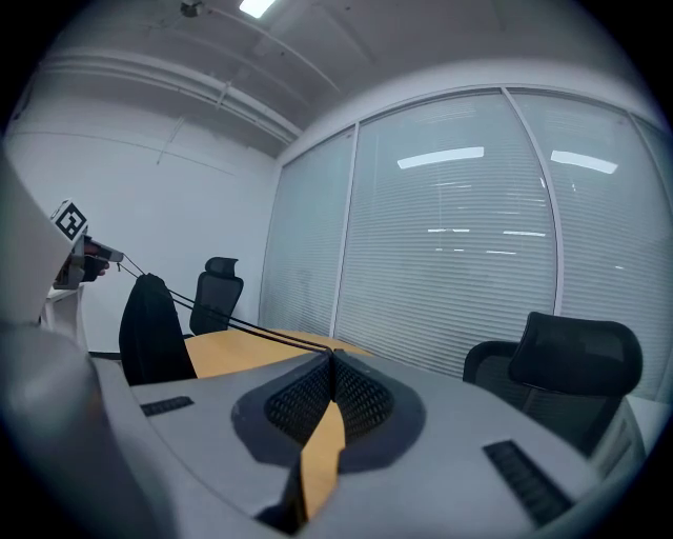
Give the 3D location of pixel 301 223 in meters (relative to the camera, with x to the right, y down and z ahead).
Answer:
(-0.304, -0.405, 1.269)

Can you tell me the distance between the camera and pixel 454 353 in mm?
530

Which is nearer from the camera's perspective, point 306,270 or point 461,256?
point 461,256

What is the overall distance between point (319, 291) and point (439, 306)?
72.4 centimetres

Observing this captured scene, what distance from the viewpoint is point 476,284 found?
51.2cm

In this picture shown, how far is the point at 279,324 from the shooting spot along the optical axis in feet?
4.404

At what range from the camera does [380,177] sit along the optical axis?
844 millimetres

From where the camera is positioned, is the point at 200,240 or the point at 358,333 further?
the point at 200,240

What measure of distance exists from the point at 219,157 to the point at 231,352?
1.905m

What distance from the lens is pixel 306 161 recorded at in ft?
4.434

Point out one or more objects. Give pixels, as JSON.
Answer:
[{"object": "string", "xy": [242, 325]}, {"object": "bunched bag", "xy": [153, 332]}]

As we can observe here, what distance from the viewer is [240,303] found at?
1.544 meters

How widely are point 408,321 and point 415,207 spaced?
1.795 ft

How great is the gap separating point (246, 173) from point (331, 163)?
43.14 inches

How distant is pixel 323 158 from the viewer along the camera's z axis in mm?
1195

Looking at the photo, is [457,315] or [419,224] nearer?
[457,315]

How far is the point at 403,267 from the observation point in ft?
2.372

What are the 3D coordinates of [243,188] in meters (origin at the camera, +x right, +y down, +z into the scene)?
(-1.049, -0.928, 1.495)
